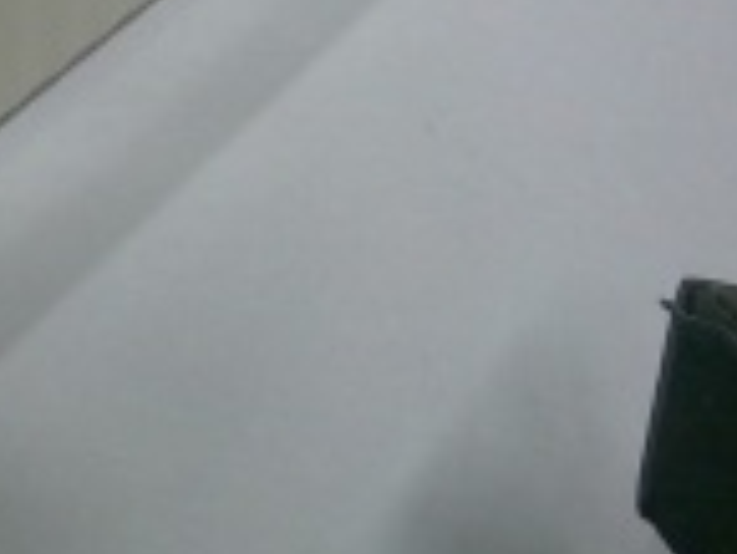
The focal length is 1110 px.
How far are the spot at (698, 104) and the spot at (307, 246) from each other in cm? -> About 6 cm.
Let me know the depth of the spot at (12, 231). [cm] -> About 12 cm.
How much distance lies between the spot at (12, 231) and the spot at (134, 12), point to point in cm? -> About 4 cm.
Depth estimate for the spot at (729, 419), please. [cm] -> About 9 cm.
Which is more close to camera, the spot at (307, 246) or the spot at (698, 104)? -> The spot at (307, 246).
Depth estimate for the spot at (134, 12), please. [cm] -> About 14 cm.
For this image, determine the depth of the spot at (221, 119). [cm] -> About 14 cm.
